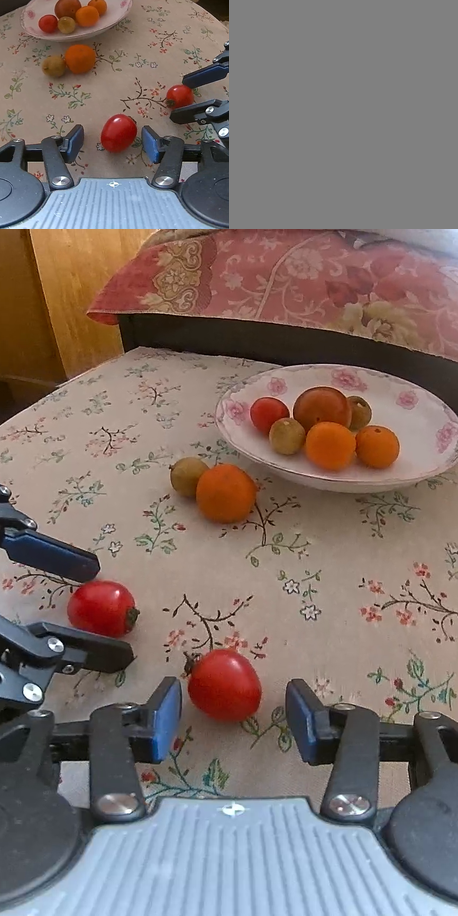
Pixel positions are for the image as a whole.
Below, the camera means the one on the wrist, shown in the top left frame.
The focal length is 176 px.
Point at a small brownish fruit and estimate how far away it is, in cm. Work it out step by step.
Pixel: (53, 66)
Edge pixels: (52, 55), (55, 78)
Size in the image = √((55 − 52)² + (78 − 55)²) = 23 px
Actual size ≈ 2.6 cm
Distance from the camera = focal length × actual size ÷ size in the image = 176 × 2.6 ÷ 23 = 19.9 cm
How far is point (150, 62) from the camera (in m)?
0.219
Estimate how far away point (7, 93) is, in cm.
19.2
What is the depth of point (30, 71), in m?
0.212
